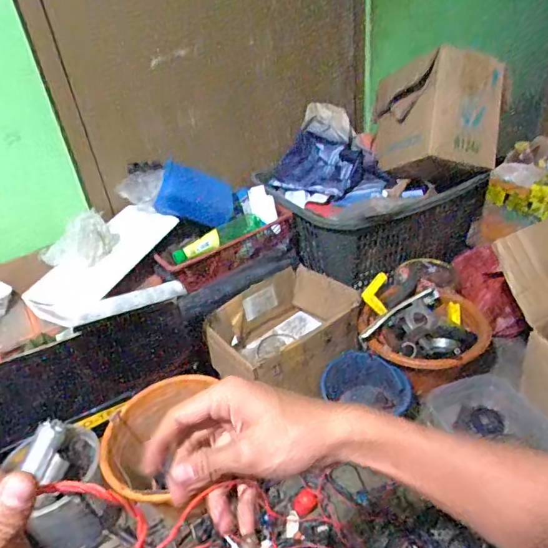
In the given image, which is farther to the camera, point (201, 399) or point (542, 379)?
point (542, 379)

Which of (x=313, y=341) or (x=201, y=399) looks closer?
(x=201, y=399)

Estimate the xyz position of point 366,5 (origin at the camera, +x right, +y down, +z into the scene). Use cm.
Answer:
(25.9, -75.0, 129.6)

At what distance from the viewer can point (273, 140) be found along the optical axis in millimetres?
1328

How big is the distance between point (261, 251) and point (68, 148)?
48.9 centimetres

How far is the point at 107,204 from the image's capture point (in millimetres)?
1137

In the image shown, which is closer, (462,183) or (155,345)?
(155,345)

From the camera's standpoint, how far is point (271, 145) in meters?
1.329

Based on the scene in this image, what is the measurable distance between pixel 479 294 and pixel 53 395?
1.027m

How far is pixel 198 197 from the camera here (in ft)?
3.576

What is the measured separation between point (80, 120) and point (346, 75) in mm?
772

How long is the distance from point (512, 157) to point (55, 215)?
1.188m

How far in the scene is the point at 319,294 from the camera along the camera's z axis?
3.601 feet

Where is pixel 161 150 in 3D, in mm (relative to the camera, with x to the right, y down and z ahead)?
(-283, -313, 1173)

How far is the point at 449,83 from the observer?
1.109 meters

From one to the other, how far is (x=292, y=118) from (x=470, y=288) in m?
0.682

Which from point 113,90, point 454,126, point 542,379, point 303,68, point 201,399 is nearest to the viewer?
point 201,399

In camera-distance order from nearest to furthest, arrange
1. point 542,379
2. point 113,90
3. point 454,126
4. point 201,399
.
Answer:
point 201,399
point 542,379
point 113,90
point 454,126

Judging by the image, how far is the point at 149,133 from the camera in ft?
3.732

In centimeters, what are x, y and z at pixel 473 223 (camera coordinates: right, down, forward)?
(54.3, -13.7, 126.4)

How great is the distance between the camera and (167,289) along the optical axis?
0.829 meters

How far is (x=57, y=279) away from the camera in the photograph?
969 mm

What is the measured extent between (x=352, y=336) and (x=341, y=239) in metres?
0.264
